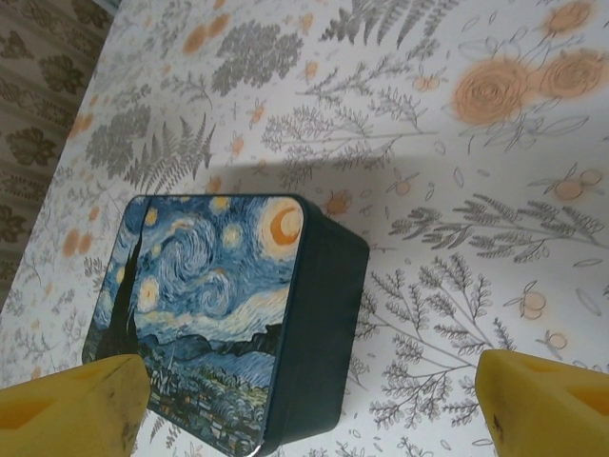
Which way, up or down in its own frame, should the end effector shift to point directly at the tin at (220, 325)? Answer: down
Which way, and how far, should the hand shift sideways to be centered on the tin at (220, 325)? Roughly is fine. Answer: 5 centimeters left
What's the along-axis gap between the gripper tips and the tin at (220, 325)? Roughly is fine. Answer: 9 centimeters
